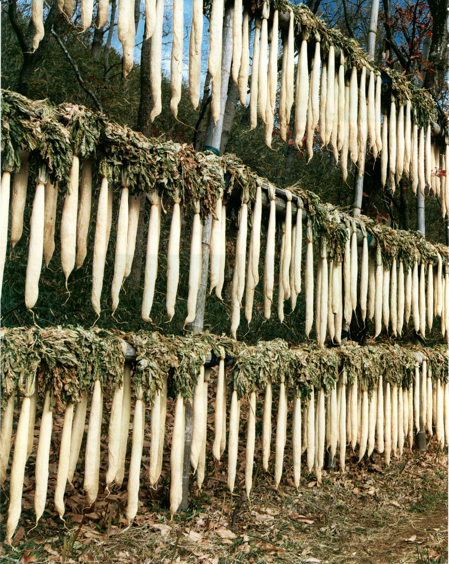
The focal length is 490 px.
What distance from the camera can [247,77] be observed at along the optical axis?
264 cm

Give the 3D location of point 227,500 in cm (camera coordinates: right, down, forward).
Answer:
(2, 139, 312)

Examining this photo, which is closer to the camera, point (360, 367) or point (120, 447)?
point (120, 447)

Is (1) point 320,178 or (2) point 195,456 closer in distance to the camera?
(2) point 195,456

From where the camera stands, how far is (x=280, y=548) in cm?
256

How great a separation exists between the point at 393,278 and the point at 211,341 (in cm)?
179

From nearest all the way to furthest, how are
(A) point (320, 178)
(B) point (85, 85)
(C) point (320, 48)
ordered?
(C) point (320, 48), (B) point (85, 85), (A) point (320, 178)

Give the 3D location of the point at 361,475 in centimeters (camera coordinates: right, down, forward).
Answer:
(110, 155, 394)

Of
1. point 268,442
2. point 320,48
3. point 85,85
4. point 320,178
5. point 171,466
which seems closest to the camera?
point 171,466

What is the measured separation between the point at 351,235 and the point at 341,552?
75.9 inches

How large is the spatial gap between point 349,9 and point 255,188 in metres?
9.79

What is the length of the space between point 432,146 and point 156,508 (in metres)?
3.97

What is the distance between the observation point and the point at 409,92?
4.08m

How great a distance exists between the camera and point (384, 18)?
229 inches

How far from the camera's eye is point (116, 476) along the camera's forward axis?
2.20m

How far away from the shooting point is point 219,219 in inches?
98.5

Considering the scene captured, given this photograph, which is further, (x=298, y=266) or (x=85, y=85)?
(x=85, y=85)

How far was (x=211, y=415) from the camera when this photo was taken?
209 inches

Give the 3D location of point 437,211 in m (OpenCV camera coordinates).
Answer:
(4.46, -1.48, 10.30)

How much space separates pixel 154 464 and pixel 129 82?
7418 millimetres

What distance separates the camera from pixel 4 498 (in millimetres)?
2943

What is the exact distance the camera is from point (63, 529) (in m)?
2.48

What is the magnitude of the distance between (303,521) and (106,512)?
3.97 ft
